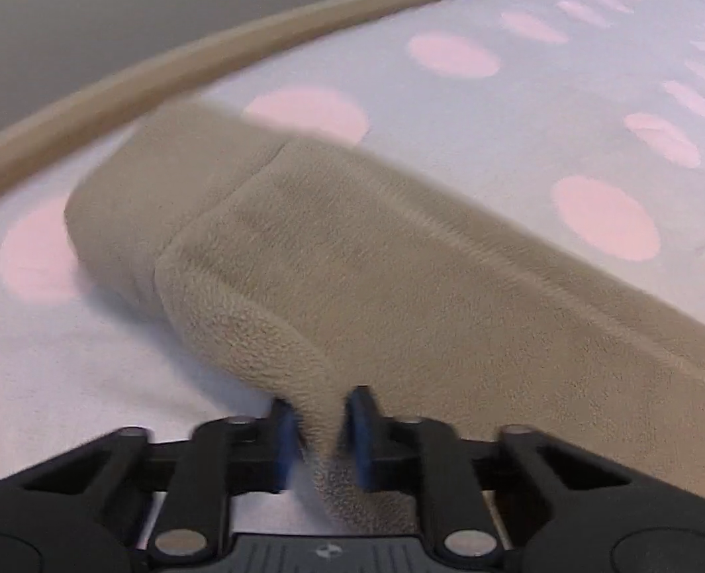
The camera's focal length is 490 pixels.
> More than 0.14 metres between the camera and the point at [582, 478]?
no
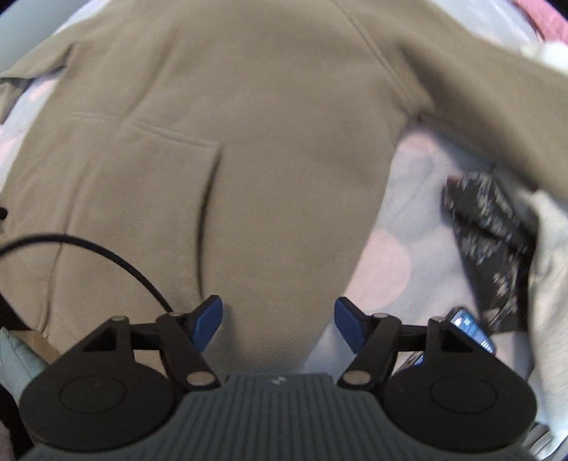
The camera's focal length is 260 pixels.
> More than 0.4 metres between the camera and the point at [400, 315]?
no
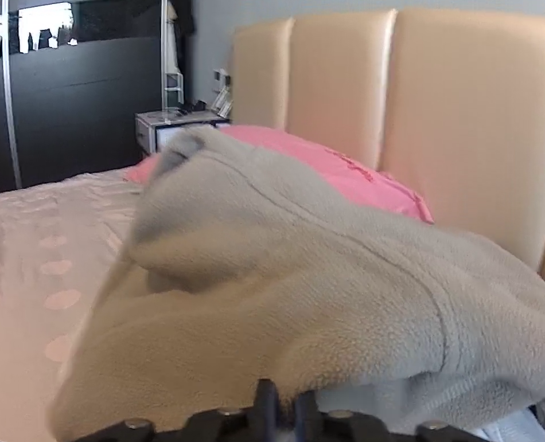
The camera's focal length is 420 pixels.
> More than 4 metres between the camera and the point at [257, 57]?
no
